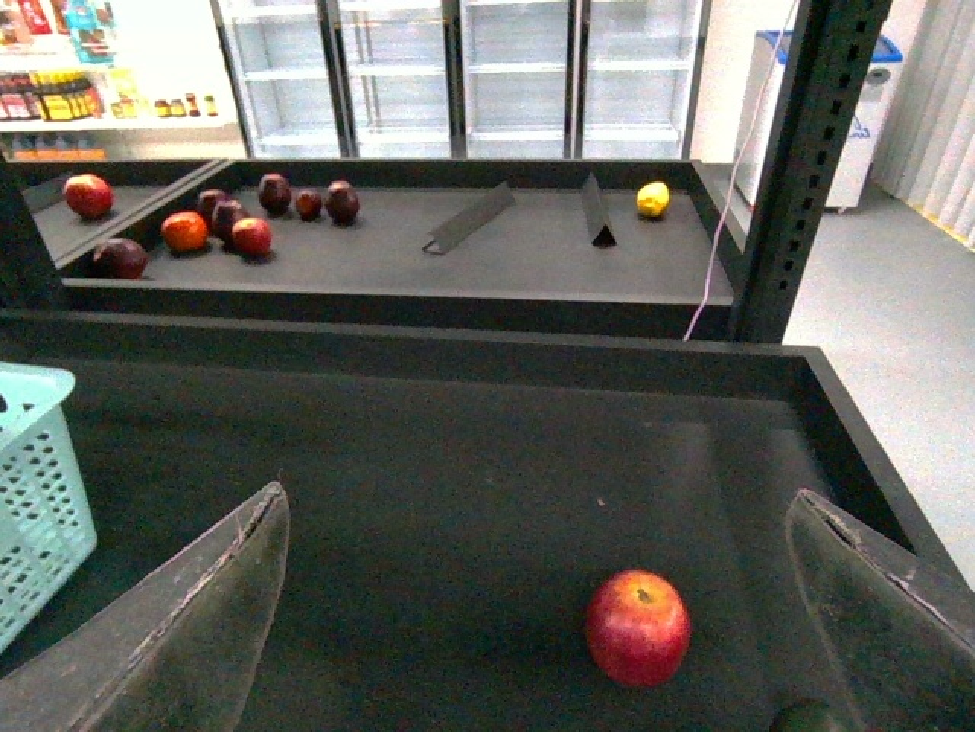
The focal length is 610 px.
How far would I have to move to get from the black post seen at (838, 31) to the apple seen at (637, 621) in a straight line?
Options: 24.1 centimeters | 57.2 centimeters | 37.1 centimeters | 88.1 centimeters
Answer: 57.2 centimeters
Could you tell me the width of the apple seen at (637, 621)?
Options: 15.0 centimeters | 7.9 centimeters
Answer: 7.9 centimeters
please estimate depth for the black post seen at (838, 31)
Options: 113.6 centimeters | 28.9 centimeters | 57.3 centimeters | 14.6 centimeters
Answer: 57.3 centimeters
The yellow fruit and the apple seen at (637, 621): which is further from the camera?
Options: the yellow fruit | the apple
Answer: the yellow fruit
